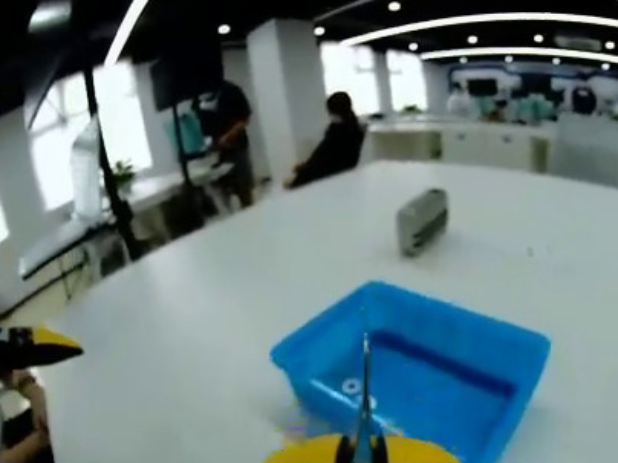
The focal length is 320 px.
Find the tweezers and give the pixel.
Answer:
(366, 382)

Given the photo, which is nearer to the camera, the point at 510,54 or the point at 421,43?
the point at 510,54

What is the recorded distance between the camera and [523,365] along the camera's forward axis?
0.184 m

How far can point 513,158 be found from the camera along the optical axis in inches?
80.90

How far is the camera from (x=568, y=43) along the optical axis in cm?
318.0

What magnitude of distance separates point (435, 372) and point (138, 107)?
4.143 m

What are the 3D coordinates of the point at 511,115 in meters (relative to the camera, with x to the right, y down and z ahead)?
(2.919, -1.874, 3.961)

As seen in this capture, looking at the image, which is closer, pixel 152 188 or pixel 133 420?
pixel 133 420

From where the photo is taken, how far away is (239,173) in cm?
239.4

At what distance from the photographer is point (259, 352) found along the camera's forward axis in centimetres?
31.0

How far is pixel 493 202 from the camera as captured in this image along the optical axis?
591 millimetres

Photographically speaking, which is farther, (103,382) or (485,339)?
(103,382)

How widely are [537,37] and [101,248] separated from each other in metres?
6.097

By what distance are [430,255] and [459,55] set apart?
237.60 inches

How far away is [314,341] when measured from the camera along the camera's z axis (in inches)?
9.72

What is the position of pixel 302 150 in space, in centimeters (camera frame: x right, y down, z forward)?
(-10.0, -97.1, 380.9)

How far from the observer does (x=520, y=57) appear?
13.027ft

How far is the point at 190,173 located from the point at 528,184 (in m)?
1.966
